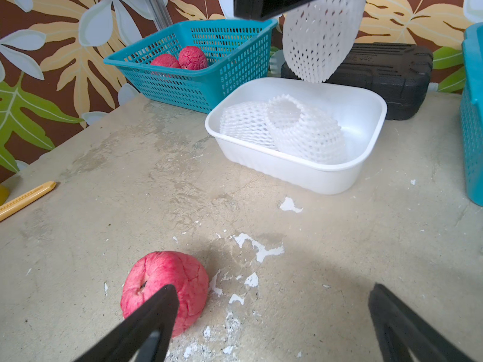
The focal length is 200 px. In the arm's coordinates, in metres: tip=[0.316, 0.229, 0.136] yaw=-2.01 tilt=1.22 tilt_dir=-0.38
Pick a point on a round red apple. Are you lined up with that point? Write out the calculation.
Round red apple: at (163, 268)
Going straight down, the gripper lands at: (293, 340)
Offset right in the image ≈ -0.105 m
Offset up in the image ≈ 0.039 m
Image right, in the arm's axes = (cos(yaw), sin(yaw)) = (cos(-2.01), sin(-2.01)) = (-0.425, -0.905)
Image up, in the arm's axes = (-sin(yaw), cos(yaw)) = (0.905, -0.425)
Move = offset right × image right + offset up × image up = -0.105 × (-0.425, -0.905) + 0.039 × (0.905, -0.425) = (0.080, 0.078) m
Target = tip + move = (0.316, 0.229) + (0.080, 0.078) = (0.396, 0.307) m
Length of the move = √(0.080² + 0.078²) = 0.112 m
Lined up (within 0.02 m)? 0.112 ≥ 0.02, so no
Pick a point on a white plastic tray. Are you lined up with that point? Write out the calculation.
White plastic tray: at (356, 107)
Going straight down, the gripper lands at: (293, 340)
Offset right in the image ≈ 0.117 m
Offset up in the image ≈ 0.262 m
Image right, in the arm's axes = (cos(yaw), sin(yaw)) = (cos(-2.01), sin(-2.01)) = (-0.425, -0.905)
Image up, in the arm's axes = (-sin(yaw), cos(yaw)) = (0.905, -0.425)
Move = offset right × image right + offset up × image up = 0.117 × (-0.425, -0.905) + 0.262 × (0.905, -0.425) = (0.187, -0.217) m
Target = tip + move = (0.316, 0.229) + (0.187, -0.217) = (0.503, 0.012) m
Length of the move = √(0.187² + (-0.217)²) = 0.286 m
Lined up (within 0.02 m)? 0.286 ≥ 0.02, so no
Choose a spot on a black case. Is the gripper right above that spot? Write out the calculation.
Black case: at (388, 68)
Going straight down, the gripper lands at: (293, 340)
Offset right in the image ≈ 0.175 m
Offset up in the image ≈ 0.311 m
Image right, in the arm's axes = (cos(yaw), sin(yaw)) = (cos(-2.01), sin(-2.01)) = (-0.425, -0.905)
Image up, in the arm's axes = (-sin(yaw), cos(yaw)) = (0.905, -0.425)
Move = offset right × image right + offset up × image up = 0.175 × (-0.425, -0.905) + 0.311 × (0.905, -0.425) = (0.207, -0.291) m
Target = tip + move = (0.316, 0.229) + (0.207, -0.291) = (0.523, -0.062) m
Length of the move = √(0.207² + (-0.291)²) = 0.357 m
Lined up (within 0.02 m)? 0.357 ≥ 0.02, so no
